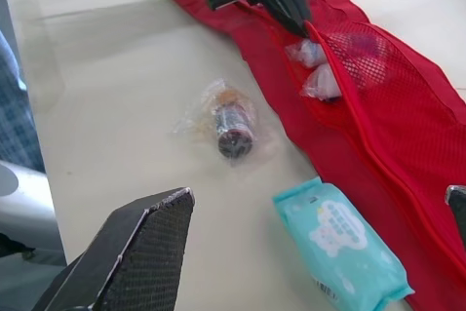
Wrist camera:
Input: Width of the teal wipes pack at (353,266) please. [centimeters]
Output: Approximately 4.7 centimeters.
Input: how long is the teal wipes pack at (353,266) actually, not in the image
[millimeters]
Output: 98 millimeters end to end.
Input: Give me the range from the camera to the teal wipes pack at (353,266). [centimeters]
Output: It's about 22.6 centimeters away.
